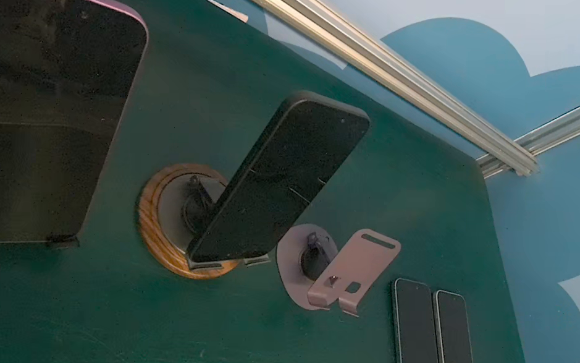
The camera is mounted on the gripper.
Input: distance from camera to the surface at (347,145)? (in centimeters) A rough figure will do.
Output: 28 centimeters.
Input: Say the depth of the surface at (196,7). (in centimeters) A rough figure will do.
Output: 47 centimeters.
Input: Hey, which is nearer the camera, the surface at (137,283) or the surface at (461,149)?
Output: The surface at (137,283).
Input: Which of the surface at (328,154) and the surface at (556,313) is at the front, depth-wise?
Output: The surface at (328,154).
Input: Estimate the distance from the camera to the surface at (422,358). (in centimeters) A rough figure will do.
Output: 47 centimeters.
